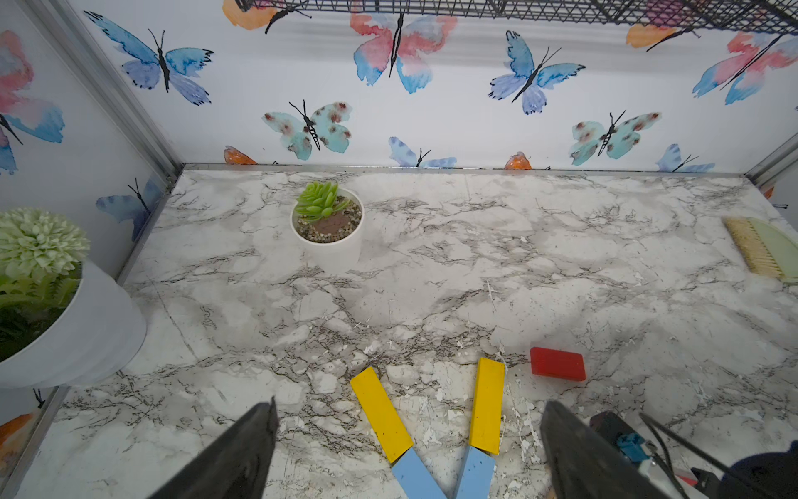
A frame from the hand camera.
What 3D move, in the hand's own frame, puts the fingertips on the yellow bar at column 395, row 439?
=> 0.8 cm to the left; 21.2 cm down; 12.1 cm forward
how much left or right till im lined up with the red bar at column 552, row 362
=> 18.7 cm to the right
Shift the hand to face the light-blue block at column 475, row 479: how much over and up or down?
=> 7.3 cm to the right; 23.0 cm down
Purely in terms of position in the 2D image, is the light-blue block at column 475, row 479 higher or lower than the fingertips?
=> lower
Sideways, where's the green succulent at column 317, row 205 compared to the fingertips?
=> 10.1 cm to the left
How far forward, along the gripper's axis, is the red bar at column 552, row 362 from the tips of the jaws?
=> 19.1 cm
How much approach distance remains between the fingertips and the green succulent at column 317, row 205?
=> 25.7 cm
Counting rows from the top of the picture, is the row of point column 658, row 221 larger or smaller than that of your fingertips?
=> smaller
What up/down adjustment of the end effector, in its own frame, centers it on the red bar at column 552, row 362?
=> 18.2 cm down
